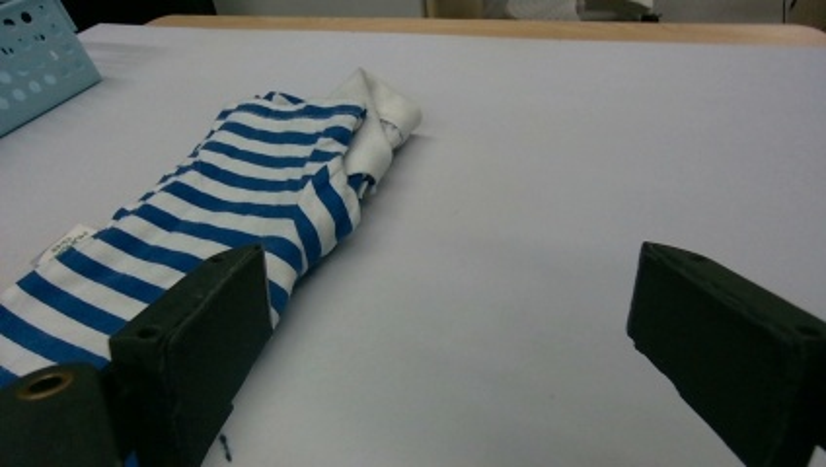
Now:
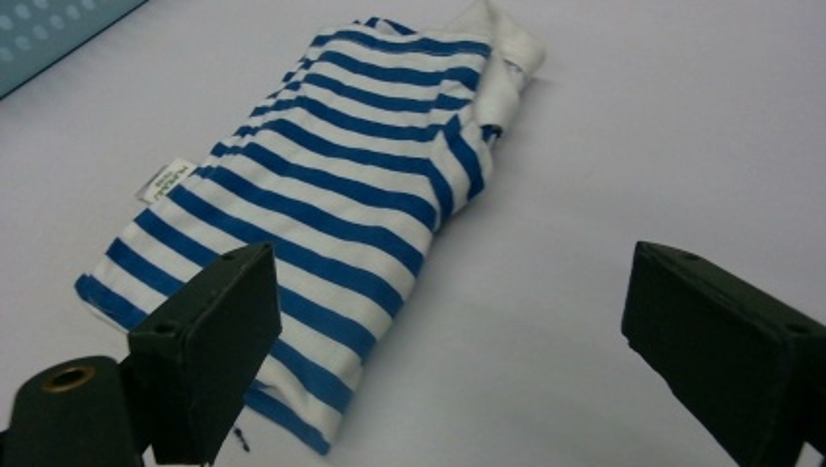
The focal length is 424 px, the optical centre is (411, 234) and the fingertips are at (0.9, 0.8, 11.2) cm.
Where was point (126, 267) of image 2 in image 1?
[2, 329]
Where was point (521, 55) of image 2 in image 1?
[396, 115]
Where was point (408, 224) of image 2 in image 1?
[272, 263]
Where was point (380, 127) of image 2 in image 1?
[264, 182]
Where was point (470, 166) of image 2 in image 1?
[334, 208]
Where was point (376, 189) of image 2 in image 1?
[251, 235]
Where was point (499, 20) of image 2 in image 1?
[376, 87]
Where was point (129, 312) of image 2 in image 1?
out of view
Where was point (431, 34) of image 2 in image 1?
[315, 101]
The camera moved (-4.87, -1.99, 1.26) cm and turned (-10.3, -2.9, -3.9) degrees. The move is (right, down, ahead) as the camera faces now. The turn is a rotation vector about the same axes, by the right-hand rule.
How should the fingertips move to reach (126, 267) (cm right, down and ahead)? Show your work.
Same point in image 1: (2, 329)
Lens distortion: small
Corrected for the turn = (2, 329) rotated by (10.3, 2.9, 3.9) degrees = (45, 223)
Parallax in x = 45 − 126 = -81 px
Pixels from centre = 45 − 411 = -366 px
Depth = (focal length × move right − pixels from centre × move ahead) / parallax = (424 × (-4.87) − (-366) × 1.26) / (-81) = (-2064.88 − (-461.16)) / (-81) = -1603.72 / (-81) = 19.8 cm
Right of the camera = (x − centre x) × depth / focal length = (126 − 411) × 19.8 / 424 = -13.3 cm
Down from the camera = (y − centre y) × depth / focal length = (267 − 234) × 19.8 / 424 = 1.5 cm
From the fingertips = (right, down, depth) − fingertips = (-13.3, 1.5, 19.8) − (0.9, 0.8, 11.2) = (-14.2, 0.7, 8.6) cm
Between the fingers? no
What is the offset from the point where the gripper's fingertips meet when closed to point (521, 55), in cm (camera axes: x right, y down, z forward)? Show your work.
Same point in image 1: (396, 115)
Lens distortion: small
Corrected for the turn = (396, 115) rotated by (10.3, 2.9, 3.9) degrees = (429, 27)
Parallax in x = 429 − 521 = -92 px
Pixels from centre = 429 − 411 = 18 px
Depth = (focal length × move right − pixels from centre × move ahead) / parallax = (424 × (-4.87) − 18 × 1.26) / (-92) = (-2064.88 − 22.68) / (-92) = -2087.56 / (-92) = 22.7 cm
Right of the camera = (x − centre x) × depth / focal length = (521 − 411) × 22.7 / 424 = 5.9 cm
Down from the camera = (y − centre y) × depth / focal length = (55 − 234) × 22.7 / 424 = -9.6 cm
From the fingertips = (right, down, depth) − fingertips = (5.9, -9.6, 22.7) − (0.9, 0.8, 11.2) = (5.0, -10.4, 11.5) cm
Between the fingers? no
